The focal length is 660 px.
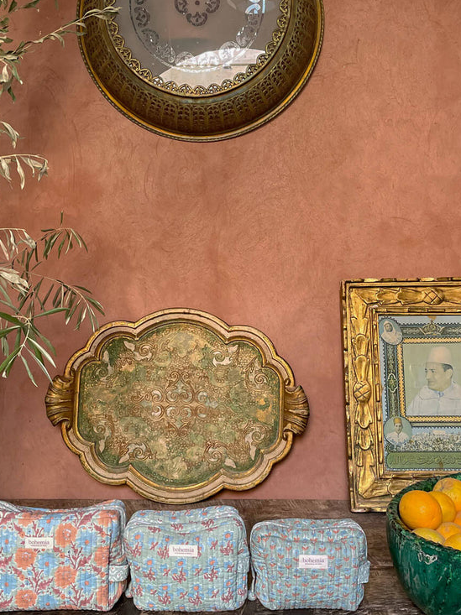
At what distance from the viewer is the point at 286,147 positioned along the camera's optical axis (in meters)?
1.54

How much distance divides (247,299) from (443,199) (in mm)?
502

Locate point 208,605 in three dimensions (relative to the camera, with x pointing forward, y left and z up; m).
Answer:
(1.09, 0.04, -0.49)

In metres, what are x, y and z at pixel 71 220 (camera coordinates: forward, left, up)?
(1.54, 0.37, 0.20)

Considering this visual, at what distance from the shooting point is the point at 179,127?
4.99 ft

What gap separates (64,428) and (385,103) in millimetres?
1039

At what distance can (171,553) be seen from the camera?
107cm

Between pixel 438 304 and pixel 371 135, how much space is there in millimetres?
416

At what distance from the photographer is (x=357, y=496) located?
1.44 m

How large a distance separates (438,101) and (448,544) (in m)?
0.99

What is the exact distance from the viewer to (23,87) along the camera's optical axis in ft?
5.06

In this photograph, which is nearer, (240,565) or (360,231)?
(240,565)

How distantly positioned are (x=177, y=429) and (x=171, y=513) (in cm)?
35

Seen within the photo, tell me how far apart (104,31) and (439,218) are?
2.86 ft

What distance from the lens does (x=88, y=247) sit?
1.53 meters

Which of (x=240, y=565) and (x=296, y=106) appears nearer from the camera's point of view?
(x=240, y=565)

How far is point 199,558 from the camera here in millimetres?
1069

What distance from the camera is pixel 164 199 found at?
1.54 meters

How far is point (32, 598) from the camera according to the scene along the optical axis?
1.08 m

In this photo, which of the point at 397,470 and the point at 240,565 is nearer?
the point at 240,565

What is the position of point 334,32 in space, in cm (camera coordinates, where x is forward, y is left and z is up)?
(154, -24, 64)
